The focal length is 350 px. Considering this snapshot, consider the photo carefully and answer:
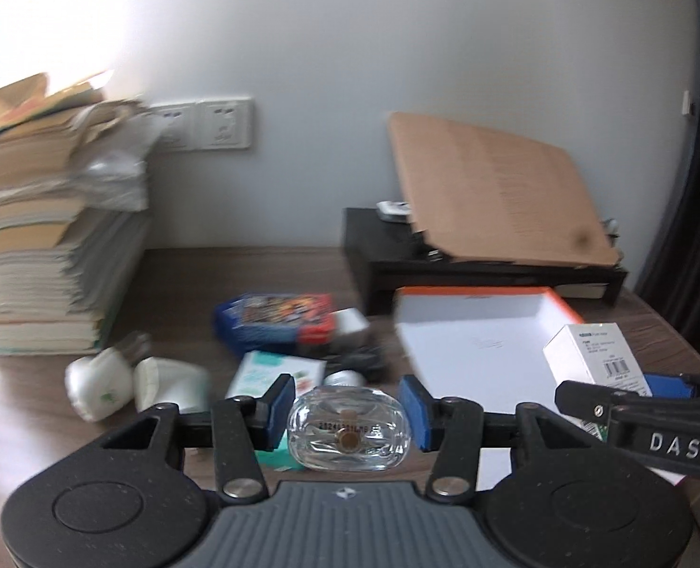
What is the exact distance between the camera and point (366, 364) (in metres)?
0.33

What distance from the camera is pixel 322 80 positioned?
0.48m

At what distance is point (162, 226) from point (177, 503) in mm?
589

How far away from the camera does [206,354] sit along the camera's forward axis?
0.34 meters

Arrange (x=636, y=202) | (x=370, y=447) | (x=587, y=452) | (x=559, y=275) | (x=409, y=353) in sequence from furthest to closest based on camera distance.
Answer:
(x=636, y=202) → (x=559, y=275) → (x=409, y=353) → (x=370, y=447) → (x=587, y=452)

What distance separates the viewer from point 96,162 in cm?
23.0

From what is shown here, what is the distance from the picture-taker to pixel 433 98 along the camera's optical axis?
513 mm

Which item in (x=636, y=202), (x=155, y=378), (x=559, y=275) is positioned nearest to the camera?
(x=155, y=378)

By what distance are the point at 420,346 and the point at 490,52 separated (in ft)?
1.66

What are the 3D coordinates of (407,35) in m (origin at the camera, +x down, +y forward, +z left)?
(-0.397, 0.454, -0.091)

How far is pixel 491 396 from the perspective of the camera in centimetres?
32.6

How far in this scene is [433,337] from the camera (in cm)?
40.3

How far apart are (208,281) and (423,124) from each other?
405 mm

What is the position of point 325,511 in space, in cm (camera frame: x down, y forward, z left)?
(3.9, 5.2, 0.4)

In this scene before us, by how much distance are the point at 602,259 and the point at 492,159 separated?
240 millimetres

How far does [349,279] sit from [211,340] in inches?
8.66

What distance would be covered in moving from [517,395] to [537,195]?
33.6 centimetres

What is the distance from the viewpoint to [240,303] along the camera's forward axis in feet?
1.12

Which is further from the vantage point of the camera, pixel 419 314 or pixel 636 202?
pixel 636 202

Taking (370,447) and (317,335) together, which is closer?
(370,447)

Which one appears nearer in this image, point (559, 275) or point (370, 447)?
point (370, 447)

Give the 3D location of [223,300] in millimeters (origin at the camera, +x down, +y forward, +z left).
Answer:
(20, 434, 163)

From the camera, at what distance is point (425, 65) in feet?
1.58
